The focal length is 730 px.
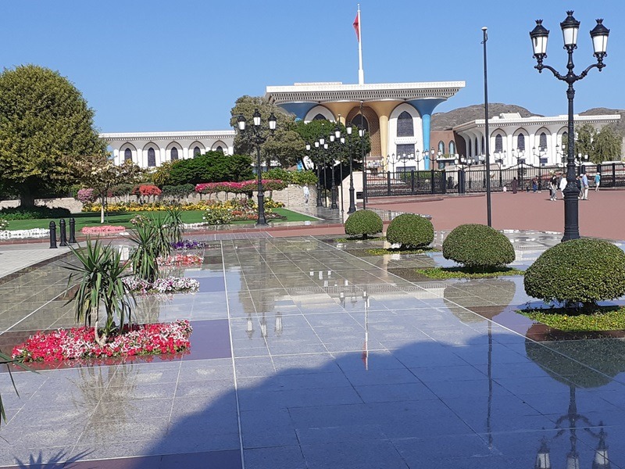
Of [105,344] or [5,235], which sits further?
[5,235]

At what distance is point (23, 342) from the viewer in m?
8.55

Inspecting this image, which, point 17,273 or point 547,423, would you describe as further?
point 17,273

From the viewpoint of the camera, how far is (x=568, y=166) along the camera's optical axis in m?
13.9

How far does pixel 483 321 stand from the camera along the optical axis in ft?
29.5

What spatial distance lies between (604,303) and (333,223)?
2060 cm

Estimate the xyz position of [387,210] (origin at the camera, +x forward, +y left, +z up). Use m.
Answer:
(37.69, -3.87, 1.24)

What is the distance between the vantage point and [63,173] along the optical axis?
42.9 metres

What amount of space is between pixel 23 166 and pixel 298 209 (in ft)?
55.3

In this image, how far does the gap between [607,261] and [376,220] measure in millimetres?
12692

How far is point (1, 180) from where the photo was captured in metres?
43.0

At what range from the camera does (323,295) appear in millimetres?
11422

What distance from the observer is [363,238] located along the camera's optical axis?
2223 centimetres

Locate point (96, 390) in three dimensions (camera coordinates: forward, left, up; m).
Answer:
(6.41, 1.90, -1.37)

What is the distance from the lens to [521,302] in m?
10.3

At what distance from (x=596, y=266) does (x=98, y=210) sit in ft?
153

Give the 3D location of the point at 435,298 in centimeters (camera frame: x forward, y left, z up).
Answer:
(1082, -183, -95)

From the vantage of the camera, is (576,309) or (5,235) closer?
(576,309)

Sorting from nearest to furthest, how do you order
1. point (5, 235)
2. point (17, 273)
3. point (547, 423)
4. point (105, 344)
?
point (547, 423) < point (105, 344) < point (17, 273) < point (5, 235)

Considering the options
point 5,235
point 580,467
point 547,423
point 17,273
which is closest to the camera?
point 580,467

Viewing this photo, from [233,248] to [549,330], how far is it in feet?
44.8

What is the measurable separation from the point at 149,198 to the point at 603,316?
4955 centimetres

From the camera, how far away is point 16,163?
41.6 m
